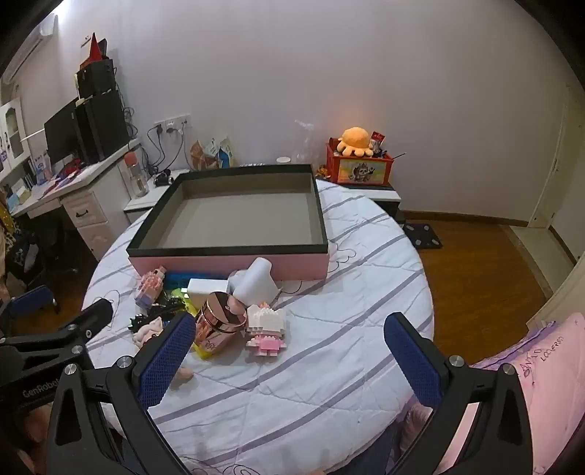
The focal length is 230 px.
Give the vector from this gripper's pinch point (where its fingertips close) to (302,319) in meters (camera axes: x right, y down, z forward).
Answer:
(0.016, 0.043, 0.122)

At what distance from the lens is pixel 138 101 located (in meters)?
0.903

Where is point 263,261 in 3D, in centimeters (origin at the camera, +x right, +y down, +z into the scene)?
(-2.8, 1.3, 25.3)

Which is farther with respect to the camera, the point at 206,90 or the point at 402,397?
the point at 206,90

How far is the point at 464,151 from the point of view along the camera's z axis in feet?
3.672

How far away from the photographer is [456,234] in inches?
56.44

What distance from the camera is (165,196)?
375 millimetres

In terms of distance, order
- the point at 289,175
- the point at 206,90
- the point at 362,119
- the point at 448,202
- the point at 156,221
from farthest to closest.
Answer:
the point at 448,202
the point at 362,119
the point at 206,90
the point at 289,175
the point at 156,221

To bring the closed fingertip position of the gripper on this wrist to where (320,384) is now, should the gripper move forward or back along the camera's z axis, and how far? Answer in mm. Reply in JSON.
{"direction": "forward", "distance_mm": 66}

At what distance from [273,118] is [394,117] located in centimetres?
70.0

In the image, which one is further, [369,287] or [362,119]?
[362,119]

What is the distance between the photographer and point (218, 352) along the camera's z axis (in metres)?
0.222

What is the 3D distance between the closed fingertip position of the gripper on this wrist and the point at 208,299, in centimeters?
11.1

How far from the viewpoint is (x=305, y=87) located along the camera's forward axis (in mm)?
952

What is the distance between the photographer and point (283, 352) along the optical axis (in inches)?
8.78

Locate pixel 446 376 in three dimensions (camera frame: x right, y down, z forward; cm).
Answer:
(5.6, 4.4, 5.6)

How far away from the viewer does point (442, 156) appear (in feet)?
3.854

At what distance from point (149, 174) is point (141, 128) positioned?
31.2cm

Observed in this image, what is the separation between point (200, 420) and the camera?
6.44 inches

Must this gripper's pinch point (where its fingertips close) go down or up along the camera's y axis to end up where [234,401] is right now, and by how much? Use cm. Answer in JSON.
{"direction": "down", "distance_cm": 11.2}

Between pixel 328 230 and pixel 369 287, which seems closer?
pixel 369 287

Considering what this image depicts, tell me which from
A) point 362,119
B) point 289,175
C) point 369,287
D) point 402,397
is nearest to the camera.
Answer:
point 402,397

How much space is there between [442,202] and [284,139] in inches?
50.69

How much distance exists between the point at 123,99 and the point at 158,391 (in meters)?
1.590

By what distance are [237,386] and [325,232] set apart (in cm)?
20.4

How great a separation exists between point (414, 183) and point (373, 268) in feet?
4.490

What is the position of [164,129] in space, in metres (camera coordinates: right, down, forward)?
(-0.731, -0.716, 1.048)
